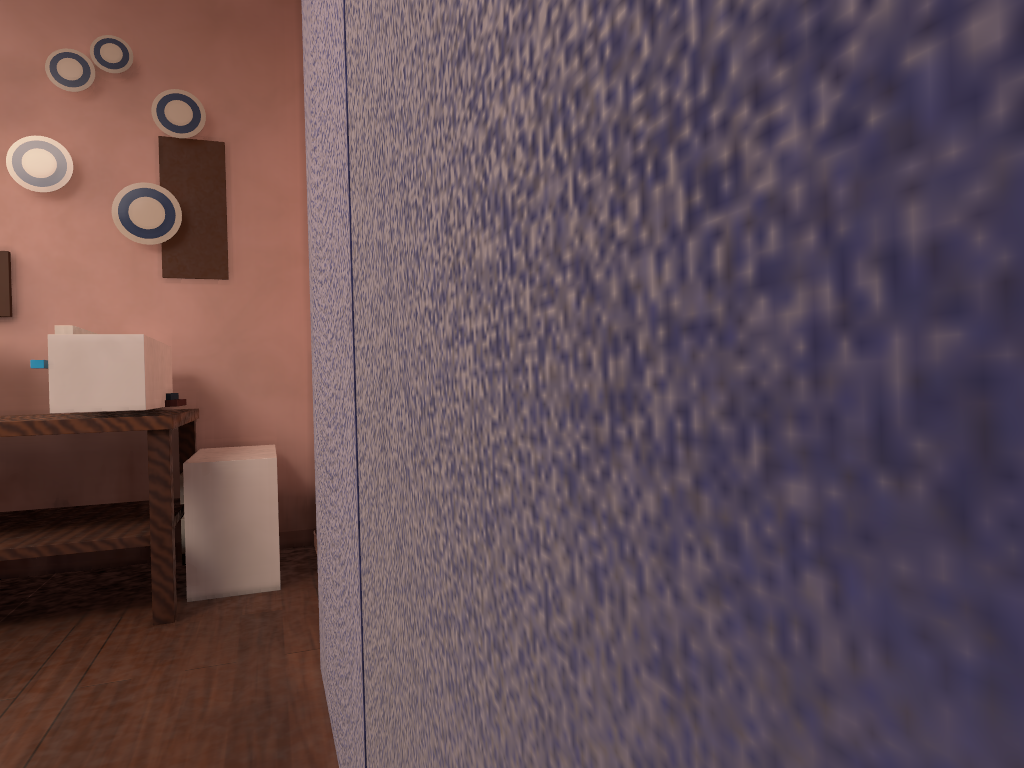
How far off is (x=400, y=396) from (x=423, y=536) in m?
0.14

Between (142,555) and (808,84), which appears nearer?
(808,84)

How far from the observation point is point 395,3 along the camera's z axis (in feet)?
1.90

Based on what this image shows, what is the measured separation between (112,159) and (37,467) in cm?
150.4

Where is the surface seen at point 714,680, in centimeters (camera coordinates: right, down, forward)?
(5.7, 8.3, 18.2)

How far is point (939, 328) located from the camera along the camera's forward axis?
0.12 m

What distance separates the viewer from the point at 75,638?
222.6 cm

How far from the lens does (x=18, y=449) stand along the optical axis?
9.847 feet

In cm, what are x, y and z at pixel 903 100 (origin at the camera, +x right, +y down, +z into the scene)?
(7.5, -5.4, 12.4)

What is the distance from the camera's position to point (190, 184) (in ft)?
10.68

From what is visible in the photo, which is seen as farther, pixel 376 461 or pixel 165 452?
pixel 165 452

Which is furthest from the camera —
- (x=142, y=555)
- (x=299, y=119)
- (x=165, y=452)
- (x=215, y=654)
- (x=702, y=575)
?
(x=299, y=119)

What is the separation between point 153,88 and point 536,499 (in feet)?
12.23

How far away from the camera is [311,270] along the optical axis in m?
1.72

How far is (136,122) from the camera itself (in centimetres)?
318.2

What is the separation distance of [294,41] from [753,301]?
392.9 centimetres

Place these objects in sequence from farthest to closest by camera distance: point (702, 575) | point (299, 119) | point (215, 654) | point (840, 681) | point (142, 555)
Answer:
point (299, 119) > point (142, 555) > point (215, 654) > point (702, 575) > point (840, 681)

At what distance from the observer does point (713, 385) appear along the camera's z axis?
17.9cm

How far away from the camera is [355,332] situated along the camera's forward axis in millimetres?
900

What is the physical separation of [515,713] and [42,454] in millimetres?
3480

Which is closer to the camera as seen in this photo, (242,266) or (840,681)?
(840,681)

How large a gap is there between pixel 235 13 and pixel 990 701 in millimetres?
4067

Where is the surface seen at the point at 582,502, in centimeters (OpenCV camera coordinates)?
(2.8, 4.7, 25.7)
